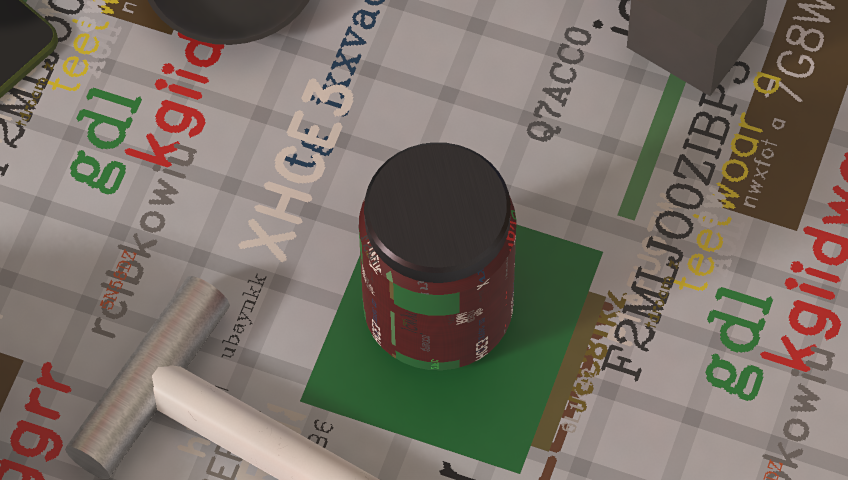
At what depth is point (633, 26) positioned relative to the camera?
1.74m

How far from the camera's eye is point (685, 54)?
5.670 ft

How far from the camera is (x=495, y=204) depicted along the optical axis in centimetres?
159.1

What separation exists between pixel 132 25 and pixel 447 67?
0.17 metres

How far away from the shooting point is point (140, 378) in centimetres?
164.9

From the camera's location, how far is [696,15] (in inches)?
67.29

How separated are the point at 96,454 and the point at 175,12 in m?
0.27

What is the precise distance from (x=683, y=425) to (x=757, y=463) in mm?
42

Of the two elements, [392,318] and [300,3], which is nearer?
[392,318]

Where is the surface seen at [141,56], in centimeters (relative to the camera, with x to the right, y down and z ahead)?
(-15.1, -9.8, 176.2)

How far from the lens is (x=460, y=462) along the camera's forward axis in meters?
1.66

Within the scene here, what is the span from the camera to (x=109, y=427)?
163.7 centimetres

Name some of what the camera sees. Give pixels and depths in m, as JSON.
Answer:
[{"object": "jar", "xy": [437, 256], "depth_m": 1.579}]

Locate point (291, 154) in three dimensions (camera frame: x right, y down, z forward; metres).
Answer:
(-0.070, -0.045, 1.735)

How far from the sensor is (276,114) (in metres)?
1.75

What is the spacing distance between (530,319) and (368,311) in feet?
0.29

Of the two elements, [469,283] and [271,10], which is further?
[271,10]
